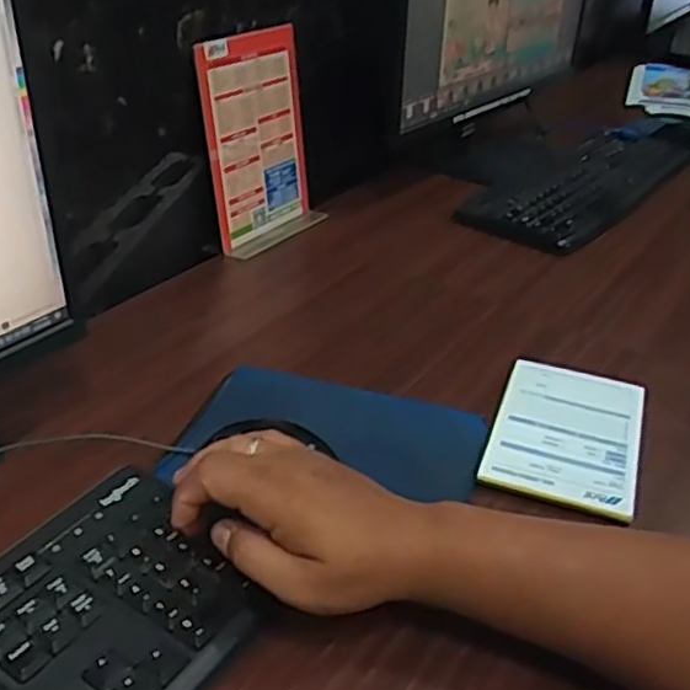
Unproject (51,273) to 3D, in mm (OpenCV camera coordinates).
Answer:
(-196, -48, 519)

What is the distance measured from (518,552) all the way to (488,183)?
0.68 metres

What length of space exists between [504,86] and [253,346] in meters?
0.58

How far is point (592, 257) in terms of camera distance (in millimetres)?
869

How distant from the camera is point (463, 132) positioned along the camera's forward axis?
1.13m

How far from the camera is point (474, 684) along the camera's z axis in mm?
413

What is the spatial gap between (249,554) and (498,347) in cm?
34.0

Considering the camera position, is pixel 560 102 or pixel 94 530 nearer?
pixel 94 530

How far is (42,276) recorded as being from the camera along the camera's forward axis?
0.52m

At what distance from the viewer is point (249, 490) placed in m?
0.40

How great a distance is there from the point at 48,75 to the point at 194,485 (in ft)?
1.30

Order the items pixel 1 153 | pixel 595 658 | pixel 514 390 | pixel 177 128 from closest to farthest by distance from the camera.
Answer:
pixel 595 658, pixel 1 153, pixel 514 390, pixel 177 128

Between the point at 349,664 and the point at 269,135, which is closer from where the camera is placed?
the point at 349,664

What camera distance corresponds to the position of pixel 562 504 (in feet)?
1.72

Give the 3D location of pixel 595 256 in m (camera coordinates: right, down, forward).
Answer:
(0.282, -0.099, 0.869)

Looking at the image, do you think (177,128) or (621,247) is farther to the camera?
(621,247)

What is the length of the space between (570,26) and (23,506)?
105.3cm

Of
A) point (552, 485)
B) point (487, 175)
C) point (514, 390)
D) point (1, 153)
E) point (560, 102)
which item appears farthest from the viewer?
point (560, 102)

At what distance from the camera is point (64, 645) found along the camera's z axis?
1.319 feet

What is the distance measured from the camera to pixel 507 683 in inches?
16.28

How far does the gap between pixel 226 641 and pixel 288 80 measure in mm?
633

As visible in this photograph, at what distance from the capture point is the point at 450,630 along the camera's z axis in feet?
1.44

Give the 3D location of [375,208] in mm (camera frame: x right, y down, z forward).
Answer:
(38, -169, 960)
